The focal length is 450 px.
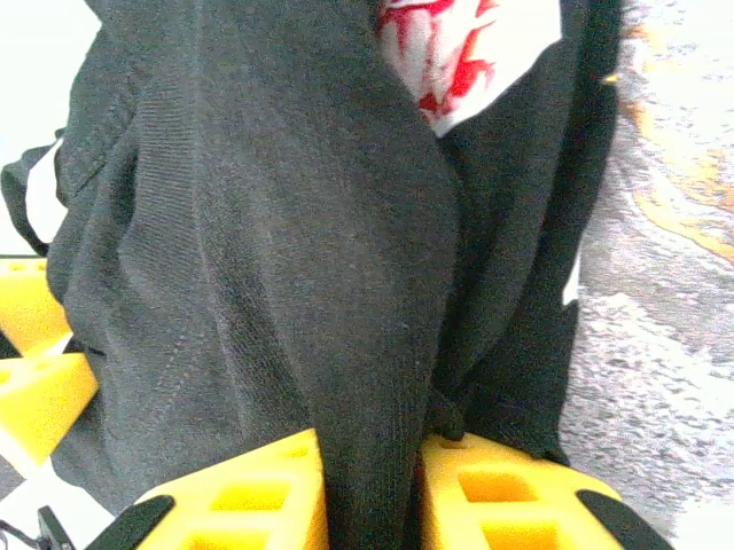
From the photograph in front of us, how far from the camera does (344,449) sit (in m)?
0.075

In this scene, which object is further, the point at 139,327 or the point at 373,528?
the point at 139,327

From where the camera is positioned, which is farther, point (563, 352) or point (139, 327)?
point (139, 327)

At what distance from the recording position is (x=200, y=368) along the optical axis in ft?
0.382

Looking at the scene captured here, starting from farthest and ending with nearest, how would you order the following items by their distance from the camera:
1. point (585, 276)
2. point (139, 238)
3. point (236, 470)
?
1. point (139, 238)
2. point (585, 276)
3. point (236, 470)

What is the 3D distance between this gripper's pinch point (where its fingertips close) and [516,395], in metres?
0.034

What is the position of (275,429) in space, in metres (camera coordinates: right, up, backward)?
(-0.020, -0.033, -0.095)

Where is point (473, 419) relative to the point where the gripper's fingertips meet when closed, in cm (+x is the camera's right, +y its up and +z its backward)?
(2.2, 0.3, -0.6)

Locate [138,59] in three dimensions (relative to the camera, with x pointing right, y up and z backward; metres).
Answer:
(-0.058, 0.055, -0.112)

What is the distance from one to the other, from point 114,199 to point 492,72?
102mm

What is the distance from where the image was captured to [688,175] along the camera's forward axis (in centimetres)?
7.8

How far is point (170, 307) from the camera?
0.116 m

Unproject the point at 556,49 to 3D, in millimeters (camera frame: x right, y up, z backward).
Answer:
(35, 43, -84)

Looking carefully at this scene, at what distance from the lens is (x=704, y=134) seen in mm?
76

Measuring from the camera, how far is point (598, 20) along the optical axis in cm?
8.2

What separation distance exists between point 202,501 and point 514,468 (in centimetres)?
4.7

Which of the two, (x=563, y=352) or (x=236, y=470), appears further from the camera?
(x=563, y=352)

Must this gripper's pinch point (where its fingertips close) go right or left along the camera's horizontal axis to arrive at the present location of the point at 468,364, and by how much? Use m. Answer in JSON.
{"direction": "right", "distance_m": 0.020}

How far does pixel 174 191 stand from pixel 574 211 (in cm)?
8.9

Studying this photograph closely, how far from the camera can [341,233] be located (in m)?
0.074

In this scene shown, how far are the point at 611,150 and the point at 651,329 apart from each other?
3.5 centimetres

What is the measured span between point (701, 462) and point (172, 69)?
0.135 meters

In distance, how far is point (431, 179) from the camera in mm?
77

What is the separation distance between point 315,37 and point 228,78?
17mm

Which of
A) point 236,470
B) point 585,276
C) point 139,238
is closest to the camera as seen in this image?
point 236,470

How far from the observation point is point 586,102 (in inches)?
3.42

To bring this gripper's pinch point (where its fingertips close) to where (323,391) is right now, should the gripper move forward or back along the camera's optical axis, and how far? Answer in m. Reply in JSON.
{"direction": "back", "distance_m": 0.017}
